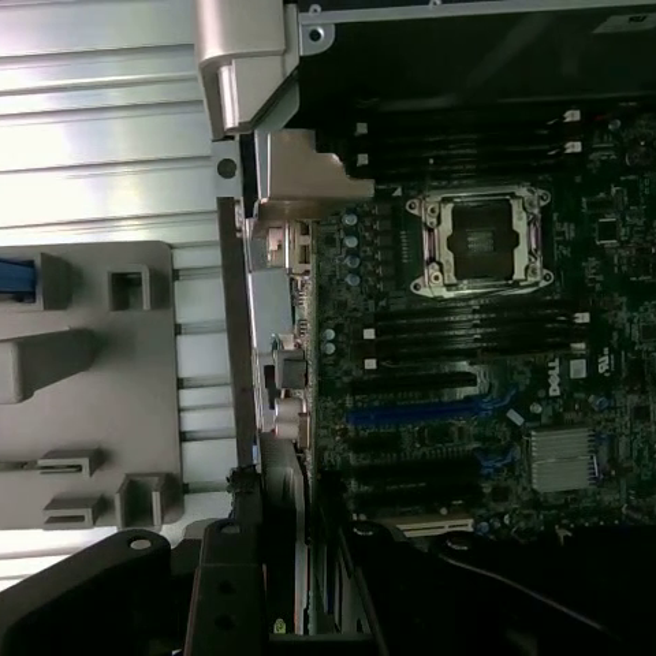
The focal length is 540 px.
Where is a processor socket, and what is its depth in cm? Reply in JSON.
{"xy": [481, 233], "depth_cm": 37.1}
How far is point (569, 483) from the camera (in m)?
0.380
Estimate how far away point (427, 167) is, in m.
0.368
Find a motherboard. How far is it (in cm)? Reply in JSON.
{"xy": [491, 304], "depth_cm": 37.5}
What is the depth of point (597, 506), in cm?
38.9
